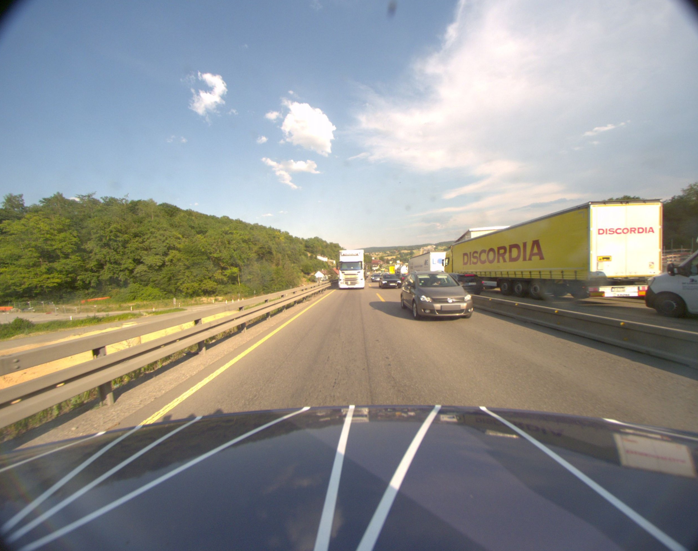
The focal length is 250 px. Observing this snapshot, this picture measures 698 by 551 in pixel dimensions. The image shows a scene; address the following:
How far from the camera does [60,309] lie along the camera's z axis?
65.2m

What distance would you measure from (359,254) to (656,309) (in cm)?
2047

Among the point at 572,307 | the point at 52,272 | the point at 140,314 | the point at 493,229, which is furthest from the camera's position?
the point at 52,272

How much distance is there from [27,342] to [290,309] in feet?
165

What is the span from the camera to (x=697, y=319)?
6.63m

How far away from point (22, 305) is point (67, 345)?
201ft

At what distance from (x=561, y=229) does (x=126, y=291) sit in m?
98.1

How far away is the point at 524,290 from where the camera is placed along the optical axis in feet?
43.4

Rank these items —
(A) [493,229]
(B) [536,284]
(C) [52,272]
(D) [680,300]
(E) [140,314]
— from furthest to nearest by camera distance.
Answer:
(C) [52,272]
(E) [140,314]
(A) [493,229]
(B) [536,284]
(D) [680,300]

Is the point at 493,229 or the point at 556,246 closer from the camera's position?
the point at 556,246

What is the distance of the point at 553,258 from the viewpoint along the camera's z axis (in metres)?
11.1

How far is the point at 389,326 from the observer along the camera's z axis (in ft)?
26.1

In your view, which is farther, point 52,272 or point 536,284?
point 52,272

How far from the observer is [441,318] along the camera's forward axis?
8875mm

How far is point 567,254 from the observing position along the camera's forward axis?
10361 mm

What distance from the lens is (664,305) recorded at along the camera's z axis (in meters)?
7.36

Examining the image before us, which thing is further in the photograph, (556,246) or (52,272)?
(52,272)

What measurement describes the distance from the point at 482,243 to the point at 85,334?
174 feet

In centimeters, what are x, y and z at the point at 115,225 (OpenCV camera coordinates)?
(-6698, -1431, 7463)

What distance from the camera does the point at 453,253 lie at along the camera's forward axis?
22.6m

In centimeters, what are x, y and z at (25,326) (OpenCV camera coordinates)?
(-6130, 964, 4915)

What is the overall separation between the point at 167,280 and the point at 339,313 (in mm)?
84919

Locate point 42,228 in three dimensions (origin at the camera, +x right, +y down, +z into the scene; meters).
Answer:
(-77.69, -11.87, 66.12)
